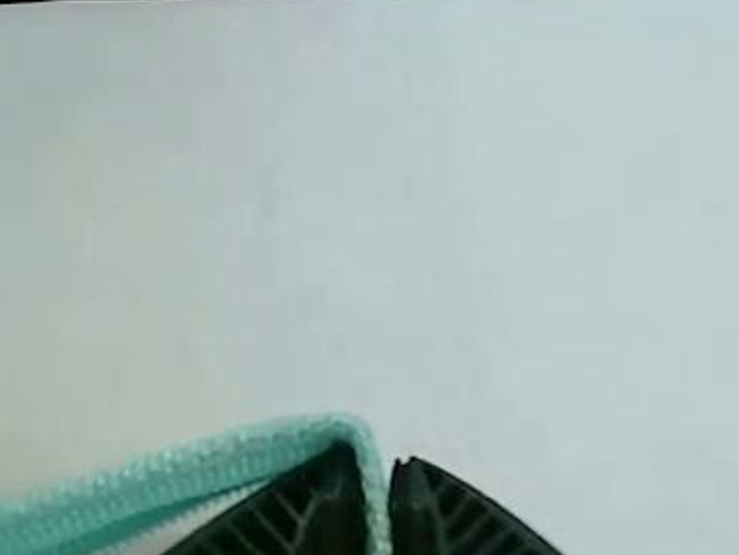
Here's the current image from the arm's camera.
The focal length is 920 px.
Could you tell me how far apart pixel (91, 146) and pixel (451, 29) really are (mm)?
146 millimetres.
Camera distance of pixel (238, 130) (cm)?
35 centimetres.
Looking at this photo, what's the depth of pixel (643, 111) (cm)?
36 centimetres.
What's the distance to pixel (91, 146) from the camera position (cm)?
35 centimetres.
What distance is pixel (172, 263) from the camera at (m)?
0.33 metres.
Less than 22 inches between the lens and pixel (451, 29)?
Yes.
